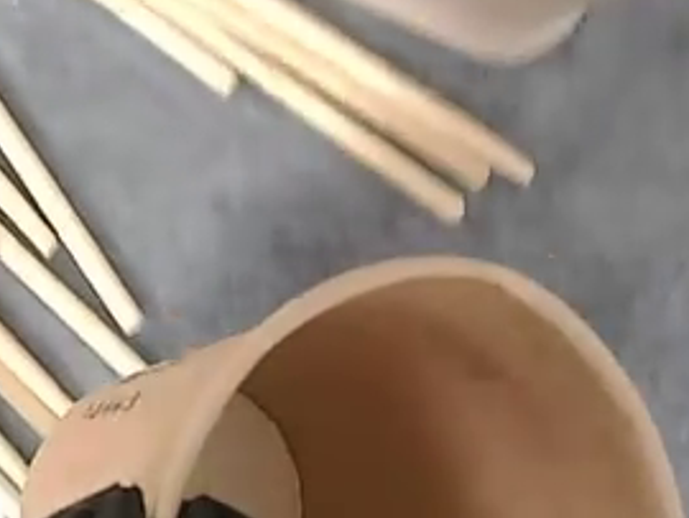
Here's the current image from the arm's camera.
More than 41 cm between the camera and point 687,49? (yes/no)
No.

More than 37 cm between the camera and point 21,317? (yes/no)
No.

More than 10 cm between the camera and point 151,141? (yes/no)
Yes.

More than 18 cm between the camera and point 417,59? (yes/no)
Yes.

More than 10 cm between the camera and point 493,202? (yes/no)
Yes.

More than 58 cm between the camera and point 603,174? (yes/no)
No.

